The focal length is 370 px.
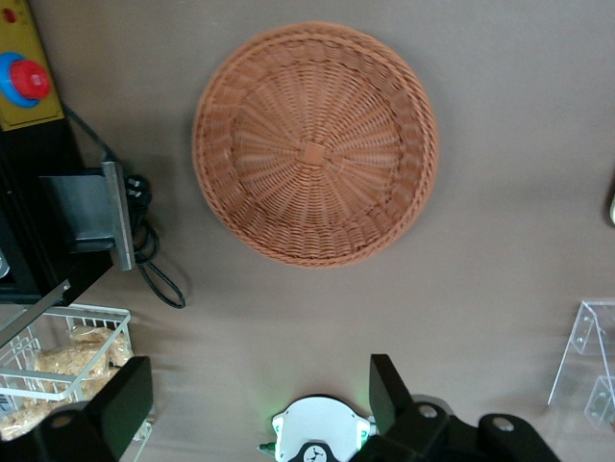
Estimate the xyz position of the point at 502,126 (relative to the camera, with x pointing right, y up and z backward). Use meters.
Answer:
(0.238, 0.135, -0.459)

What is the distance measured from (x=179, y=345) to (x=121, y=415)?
0.601m

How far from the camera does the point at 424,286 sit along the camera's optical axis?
57.1 centimetres

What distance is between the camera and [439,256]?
54.6cm

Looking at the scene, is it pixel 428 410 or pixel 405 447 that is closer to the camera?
pixel 405 447

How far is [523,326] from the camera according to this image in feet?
1.923

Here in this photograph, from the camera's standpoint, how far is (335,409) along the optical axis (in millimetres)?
682

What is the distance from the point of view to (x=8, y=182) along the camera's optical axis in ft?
1.361

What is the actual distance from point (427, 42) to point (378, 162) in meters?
0.146

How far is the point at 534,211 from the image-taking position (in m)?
0.502

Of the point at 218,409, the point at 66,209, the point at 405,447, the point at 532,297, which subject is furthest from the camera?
the point at 218,409

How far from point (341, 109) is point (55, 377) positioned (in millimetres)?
533

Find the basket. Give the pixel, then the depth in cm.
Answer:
(315, 144), 47.7 cm

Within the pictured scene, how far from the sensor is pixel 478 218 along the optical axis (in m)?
0.515

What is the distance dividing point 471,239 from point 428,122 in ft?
0.662

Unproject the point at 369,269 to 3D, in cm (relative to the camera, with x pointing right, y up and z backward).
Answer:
(9.0, -5.0, -56.6)

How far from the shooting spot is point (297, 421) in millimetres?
665

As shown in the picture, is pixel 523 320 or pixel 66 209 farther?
pixel 523 320
